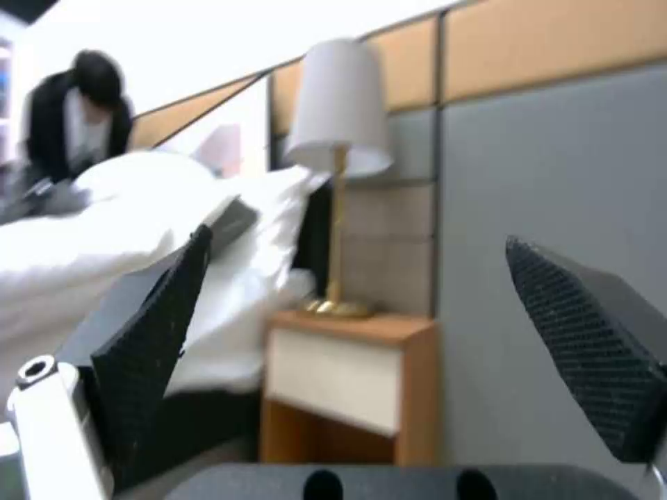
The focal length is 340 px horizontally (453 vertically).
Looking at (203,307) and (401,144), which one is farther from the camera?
(401,144)

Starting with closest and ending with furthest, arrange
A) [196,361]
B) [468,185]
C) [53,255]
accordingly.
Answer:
[53,255] → [196,361] → [468,185]

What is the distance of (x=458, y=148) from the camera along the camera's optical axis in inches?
38.11

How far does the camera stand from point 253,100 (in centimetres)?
132.6

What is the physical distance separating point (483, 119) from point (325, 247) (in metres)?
0.570

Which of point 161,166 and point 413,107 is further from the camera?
point 413,107

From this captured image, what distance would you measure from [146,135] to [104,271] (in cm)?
157.7

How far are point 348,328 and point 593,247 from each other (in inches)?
23.74

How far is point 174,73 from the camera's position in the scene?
5.855 feet

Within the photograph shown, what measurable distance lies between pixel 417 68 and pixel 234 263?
2.317 ft

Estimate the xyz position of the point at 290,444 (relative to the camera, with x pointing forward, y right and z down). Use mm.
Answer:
(995, -135, 430)

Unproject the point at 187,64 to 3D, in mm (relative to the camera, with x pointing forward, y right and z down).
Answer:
(1726, -761, -714)

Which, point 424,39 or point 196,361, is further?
point 424,39

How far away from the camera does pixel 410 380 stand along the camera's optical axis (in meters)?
0.755

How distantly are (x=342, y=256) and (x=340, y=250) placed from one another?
1.7cm

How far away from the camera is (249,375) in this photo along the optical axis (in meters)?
0.868

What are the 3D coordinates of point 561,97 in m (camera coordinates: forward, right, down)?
(0.840, 0.564, -0.286)

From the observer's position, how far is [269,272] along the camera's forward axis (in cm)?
94.2

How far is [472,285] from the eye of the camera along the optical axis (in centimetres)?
94.5

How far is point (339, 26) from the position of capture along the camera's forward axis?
48.94 inches

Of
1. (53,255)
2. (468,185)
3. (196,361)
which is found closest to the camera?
(53,255)

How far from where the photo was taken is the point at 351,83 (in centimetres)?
87.2

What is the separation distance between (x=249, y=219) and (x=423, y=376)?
59.2 centimetres
